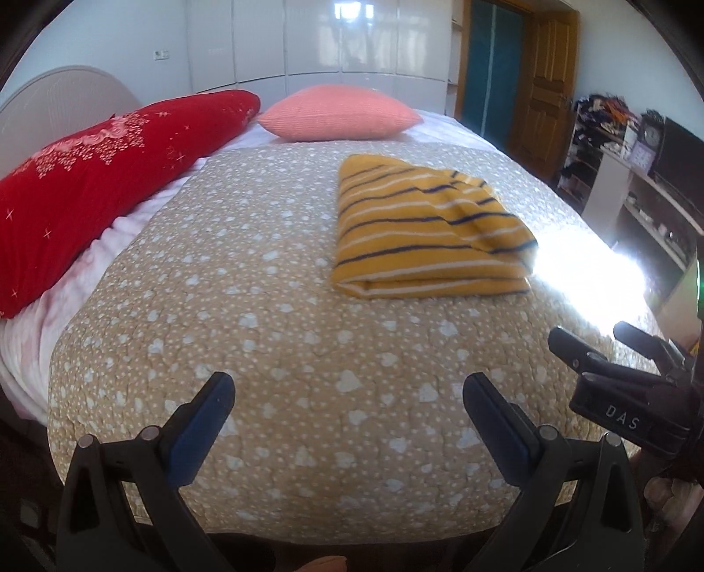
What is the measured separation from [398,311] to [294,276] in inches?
4.22

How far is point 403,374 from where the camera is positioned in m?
0.190

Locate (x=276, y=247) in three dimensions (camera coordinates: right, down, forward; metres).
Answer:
(-0.083, -0.055, 0.302)

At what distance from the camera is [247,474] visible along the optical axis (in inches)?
5.74

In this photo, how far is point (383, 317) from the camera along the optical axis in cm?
22.5

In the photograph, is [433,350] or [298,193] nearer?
[433,350]

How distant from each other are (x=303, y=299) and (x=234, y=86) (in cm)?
229.0

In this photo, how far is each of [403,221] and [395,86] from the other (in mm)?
2073

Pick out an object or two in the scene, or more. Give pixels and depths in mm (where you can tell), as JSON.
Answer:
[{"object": "pink cushion", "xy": [338, 112], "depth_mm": 553}, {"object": "tan heart-print quilt", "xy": [272, 335], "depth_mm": 214}, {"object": "long red pillow", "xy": [100, 176]}]

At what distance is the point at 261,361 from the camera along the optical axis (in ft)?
0.643

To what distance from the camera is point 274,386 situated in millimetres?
183

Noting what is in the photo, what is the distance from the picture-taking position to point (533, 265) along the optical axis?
0.222m

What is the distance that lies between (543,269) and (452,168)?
1.056 ft

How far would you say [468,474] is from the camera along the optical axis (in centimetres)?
14.6

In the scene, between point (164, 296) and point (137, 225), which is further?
point (137, 225)

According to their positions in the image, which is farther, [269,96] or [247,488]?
[269,96]

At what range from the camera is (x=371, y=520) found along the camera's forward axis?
13.3 cm

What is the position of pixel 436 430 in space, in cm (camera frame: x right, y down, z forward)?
(6.1, 9.4, 16.4)
